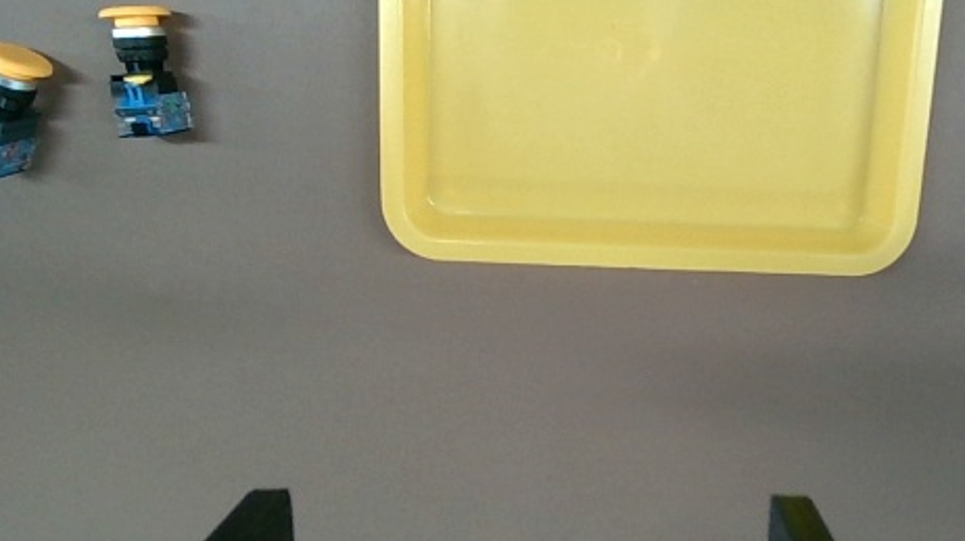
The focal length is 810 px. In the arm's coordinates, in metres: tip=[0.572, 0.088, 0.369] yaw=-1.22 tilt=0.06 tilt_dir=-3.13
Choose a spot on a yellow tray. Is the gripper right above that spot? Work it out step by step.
Yellow tray: pixel (658, 26)
Going straight down, the gripper lands at: (580, 214)
Offset right in the image ≈ 0.051 m
Offset up in the image ≈ 0.119 m
Image right, in the arm's axes = (cos(yaw), sin(yaw)) = (cos(-1.22), sin(-1.22)) = (0.344, -0.939)
Image up, in the arm's axes = (-sin(yaw), cos(yaw)) = (0.939, 0.344)
Move = offset right × image right + offset up × image up = 0.051 × (0.344, -0.939) + 0.119 × (0.939, 0.344) = (0.129, -0.007) m
New position = tip + move = (0.572, 0.088) + (0.129, -0.007) = (0.701, 0.081) m
Distance to move = √(0.129² + (-0.007)²) = 0.129 m
Lined up (within 0.02 m)? 0.129 ≥ 0.02, so no
